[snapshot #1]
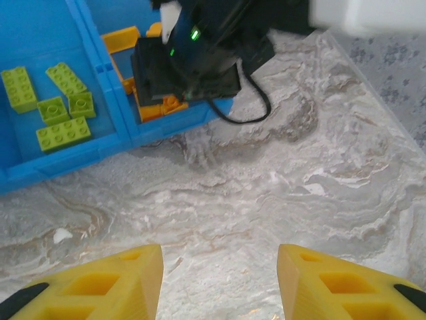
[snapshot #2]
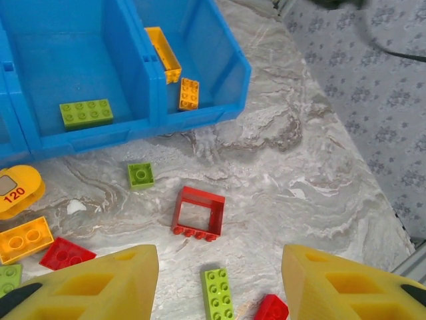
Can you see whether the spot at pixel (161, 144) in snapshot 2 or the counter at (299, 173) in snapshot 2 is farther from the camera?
the counter at (299, 173) in snapshot 2
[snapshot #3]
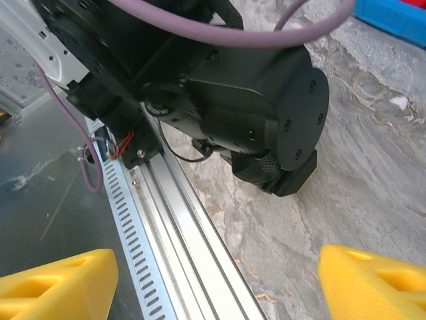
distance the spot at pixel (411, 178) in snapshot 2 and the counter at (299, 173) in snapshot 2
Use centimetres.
29.9 centimetres
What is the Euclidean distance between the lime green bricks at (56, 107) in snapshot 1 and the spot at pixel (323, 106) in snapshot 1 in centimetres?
43.6 centimetres
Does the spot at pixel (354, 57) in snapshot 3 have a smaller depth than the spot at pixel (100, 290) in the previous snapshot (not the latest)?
no
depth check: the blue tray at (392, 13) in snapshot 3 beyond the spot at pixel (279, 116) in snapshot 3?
yes
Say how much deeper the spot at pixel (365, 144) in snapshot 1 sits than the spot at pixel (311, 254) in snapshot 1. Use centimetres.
37.8 centimetres
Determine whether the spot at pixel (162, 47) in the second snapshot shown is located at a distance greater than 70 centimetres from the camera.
no
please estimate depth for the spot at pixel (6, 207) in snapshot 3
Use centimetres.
50.6 centimetres
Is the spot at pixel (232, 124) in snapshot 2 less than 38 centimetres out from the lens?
no
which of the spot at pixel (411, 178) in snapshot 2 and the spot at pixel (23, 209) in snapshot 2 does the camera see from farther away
the spot at pixel (411, 178) in snapshot 2
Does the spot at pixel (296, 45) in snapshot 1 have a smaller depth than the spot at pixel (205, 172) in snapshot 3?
no
